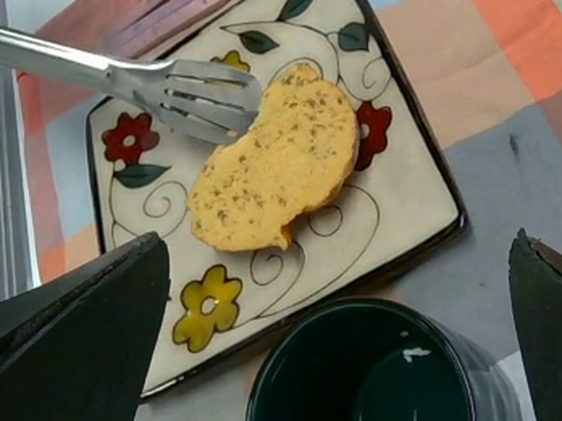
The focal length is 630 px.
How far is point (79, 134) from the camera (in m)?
0.461
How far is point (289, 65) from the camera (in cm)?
38.5
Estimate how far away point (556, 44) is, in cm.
31.8
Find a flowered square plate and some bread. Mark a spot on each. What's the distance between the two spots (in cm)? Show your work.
Flowered square plate: at (399, 207), depth: about 31.4 cm
Bread: at (291, 163), depth: about 32.9 cm
Offset in the image plane: about 6.0 cm
Depth offset = 32.9 - 31.4 = 1.5 cm
Total distance = sqrt(offset in the image plane^2 + depth offset^2) = sqrt(6.0^2 + 1.5^2) = 6.2 cm
